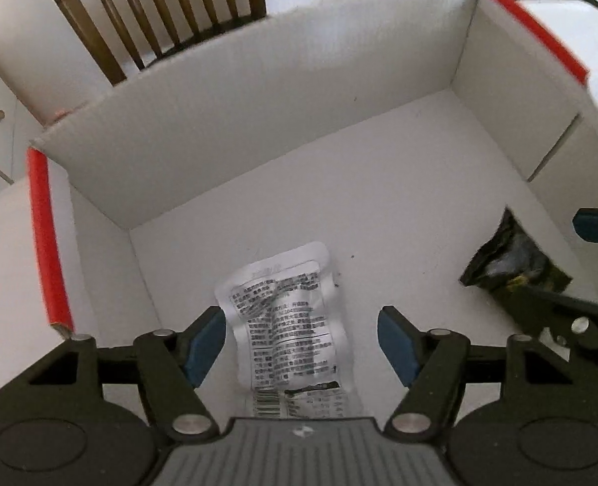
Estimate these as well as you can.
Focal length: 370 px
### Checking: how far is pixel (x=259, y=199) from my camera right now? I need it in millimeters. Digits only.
240

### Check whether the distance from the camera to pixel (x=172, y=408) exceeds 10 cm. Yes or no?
no

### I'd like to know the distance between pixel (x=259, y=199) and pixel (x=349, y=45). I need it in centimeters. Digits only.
11.1

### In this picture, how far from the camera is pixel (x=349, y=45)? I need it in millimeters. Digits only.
183

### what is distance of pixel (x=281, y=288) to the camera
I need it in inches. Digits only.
8.1

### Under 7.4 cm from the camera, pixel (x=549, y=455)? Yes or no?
yes

